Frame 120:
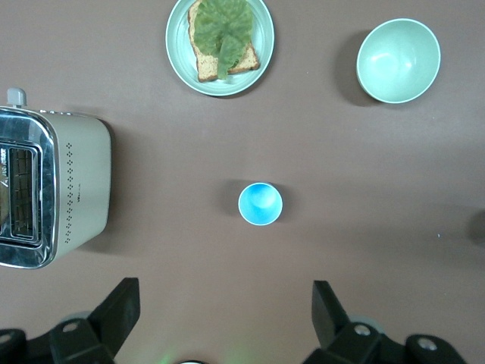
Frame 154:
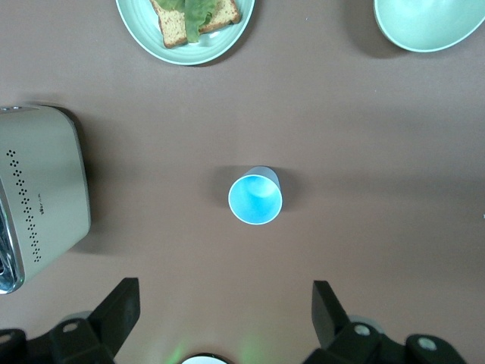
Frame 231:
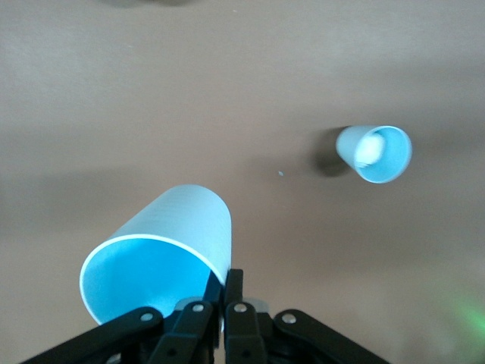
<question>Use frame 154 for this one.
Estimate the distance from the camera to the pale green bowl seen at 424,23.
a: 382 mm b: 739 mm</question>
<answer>a</answer>
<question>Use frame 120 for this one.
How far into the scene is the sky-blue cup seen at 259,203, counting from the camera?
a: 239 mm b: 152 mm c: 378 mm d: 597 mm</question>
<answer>d</answer>
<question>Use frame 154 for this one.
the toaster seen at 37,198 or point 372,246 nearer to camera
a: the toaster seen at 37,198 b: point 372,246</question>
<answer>a</answer>
